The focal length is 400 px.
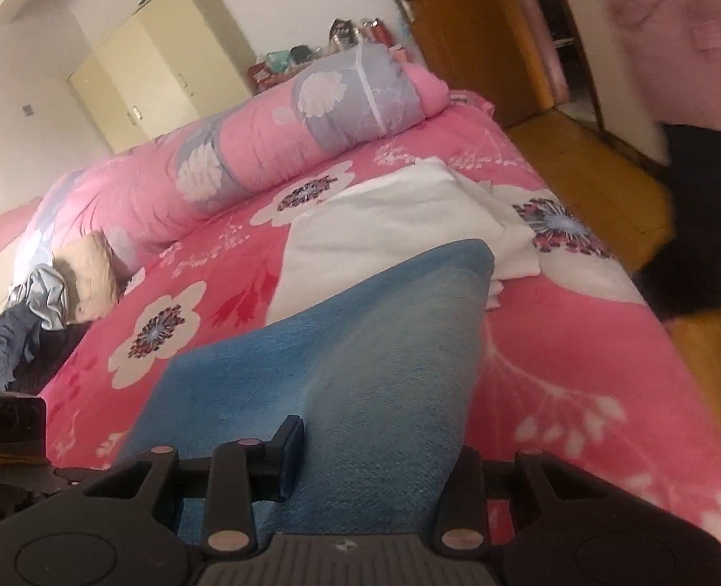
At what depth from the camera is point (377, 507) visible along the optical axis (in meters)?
0.07

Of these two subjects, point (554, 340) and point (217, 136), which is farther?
point (217, 136)

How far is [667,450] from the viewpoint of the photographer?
5.89 inches

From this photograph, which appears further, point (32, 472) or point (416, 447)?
point (32, 472)

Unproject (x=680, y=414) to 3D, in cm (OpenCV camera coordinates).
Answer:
(18.1, 6.3, 16.1)

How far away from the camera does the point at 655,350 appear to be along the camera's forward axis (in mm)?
202

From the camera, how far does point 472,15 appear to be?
1.80 metres

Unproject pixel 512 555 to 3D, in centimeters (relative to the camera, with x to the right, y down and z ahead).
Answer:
(2.3, 3.9, 4.7)

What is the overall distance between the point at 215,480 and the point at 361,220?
369 millimetres

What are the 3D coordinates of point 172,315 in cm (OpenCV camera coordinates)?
(-32.3, 3.4, 62.7)

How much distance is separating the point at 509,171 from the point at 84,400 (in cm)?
77.4

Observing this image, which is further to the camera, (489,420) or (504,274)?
(504,274)

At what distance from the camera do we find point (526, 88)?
2052 mm

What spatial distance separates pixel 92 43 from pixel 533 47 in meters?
3.28

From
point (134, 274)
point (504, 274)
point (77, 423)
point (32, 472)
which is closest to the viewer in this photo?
point (32, 472)

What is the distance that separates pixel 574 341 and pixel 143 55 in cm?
283.9

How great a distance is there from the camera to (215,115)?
0.94 metres

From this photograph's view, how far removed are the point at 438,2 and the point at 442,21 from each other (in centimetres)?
11.7

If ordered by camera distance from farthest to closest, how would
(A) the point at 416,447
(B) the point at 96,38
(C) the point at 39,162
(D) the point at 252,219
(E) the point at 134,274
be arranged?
(B) the point at 96,38
(C) the point at 39,162
(E) the point at 134,274
(D) the point at 252,219
(A) the point at 416,447

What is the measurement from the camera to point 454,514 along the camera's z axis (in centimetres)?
5.9

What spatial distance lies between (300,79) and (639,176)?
133.1 centimetres

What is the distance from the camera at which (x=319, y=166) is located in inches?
36.24

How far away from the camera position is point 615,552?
4.3 centimetres
